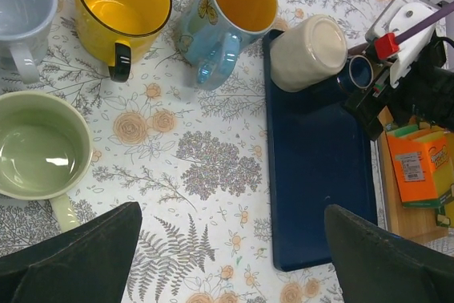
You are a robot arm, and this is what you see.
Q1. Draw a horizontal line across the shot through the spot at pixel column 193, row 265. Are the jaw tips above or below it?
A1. above

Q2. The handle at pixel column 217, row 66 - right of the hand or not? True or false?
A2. false

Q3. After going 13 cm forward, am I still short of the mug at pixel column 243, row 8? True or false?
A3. true

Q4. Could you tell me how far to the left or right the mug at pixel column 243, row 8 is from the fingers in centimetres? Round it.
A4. right: 1

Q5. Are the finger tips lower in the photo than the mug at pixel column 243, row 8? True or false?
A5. true

